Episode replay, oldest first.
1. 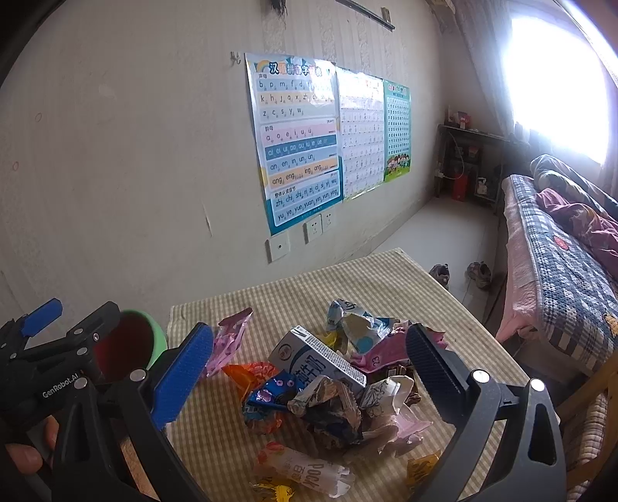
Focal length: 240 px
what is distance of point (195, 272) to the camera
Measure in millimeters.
approximately 606 mm
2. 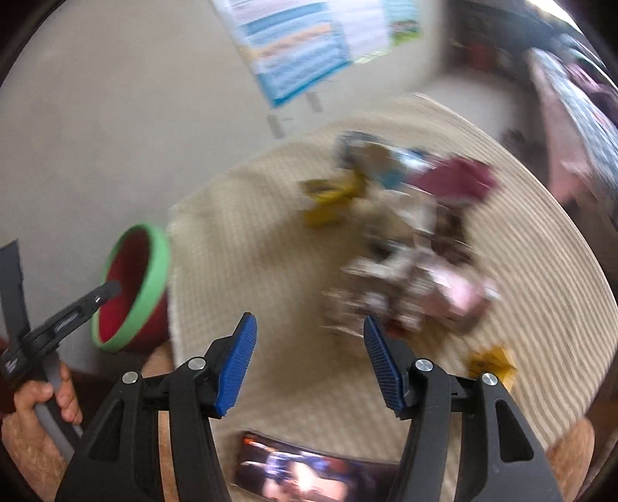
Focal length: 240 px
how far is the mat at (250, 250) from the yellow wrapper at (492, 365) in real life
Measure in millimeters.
approximately 275 mm
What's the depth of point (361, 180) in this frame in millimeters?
approximately 221 mm
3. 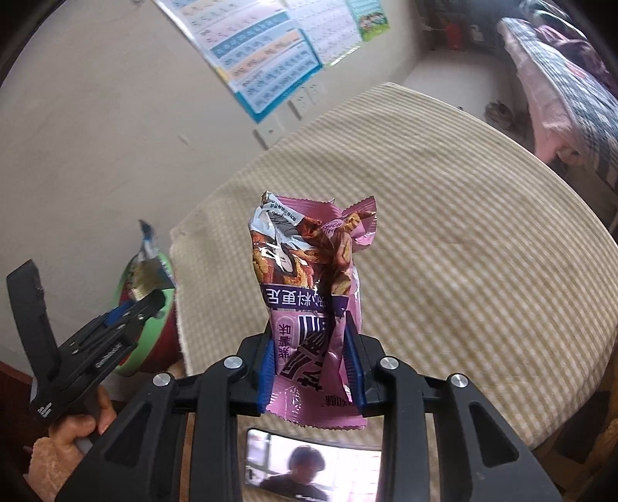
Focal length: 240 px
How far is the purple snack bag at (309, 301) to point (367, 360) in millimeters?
approximately 35 mm
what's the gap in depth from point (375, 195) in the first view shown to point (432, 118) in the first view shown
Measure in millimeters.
approximately 339 mm
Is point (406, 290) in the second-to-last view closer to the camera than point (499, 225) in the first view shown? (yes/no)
yes
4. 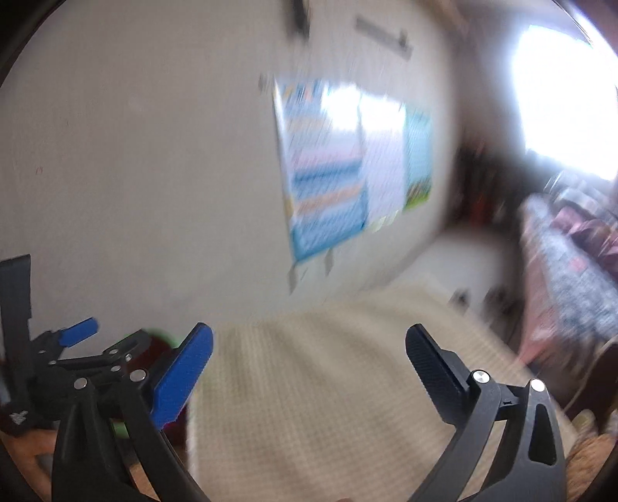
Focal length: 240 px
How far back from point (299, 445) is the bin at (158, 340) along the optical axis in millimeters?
approximately 141 mm
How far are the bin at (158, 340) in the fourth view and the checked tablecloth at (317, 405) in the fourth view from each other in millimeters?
approximately 321 mm
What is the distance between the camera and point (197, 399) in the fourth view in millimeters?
approximately 293 mm
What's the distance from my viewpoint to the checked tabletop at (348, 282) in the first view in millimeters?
approximately 467 mm
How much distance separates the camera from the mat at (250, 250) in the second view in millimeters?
approximately 278 mm
